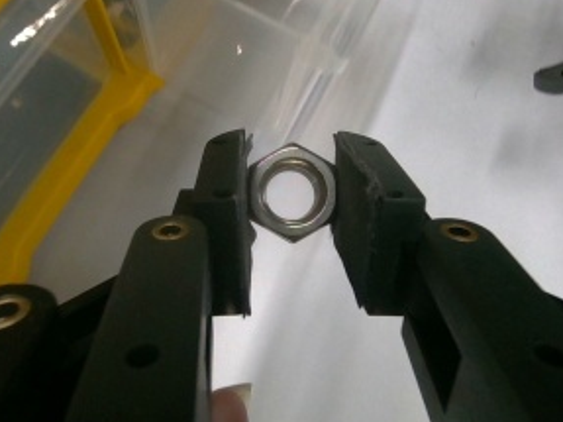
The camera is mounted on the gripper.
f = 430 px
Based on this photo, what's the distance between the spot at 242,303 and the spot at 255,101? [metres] 0.171 m
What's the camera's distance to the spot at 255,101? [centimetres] 24.2 cm
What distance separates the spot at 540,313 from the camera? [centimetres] 6.3 cm
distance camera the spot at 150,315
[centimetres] 6.0 cm
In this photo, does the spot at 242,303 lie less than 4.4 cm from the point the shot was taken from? No
